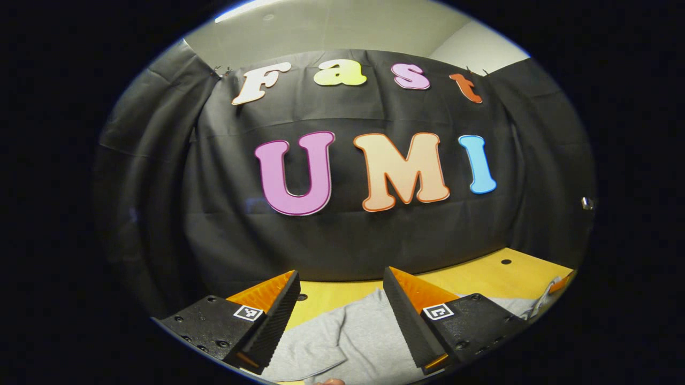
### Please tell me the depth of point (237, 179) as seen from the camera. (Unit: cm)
Somewhere near 57.6 cm.

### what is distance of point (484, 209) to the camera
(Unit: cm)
Maybe 49.6 cm.

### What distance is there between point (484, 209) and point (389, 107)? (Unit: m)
I'd say 0.595 m.

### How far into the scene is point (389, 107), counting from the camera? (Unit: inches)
About 22.8 in from the camera.

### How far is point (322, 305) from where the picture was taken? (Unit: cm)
Its depth is about 43.0 cm.

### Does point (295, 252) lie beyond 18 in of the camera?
yes

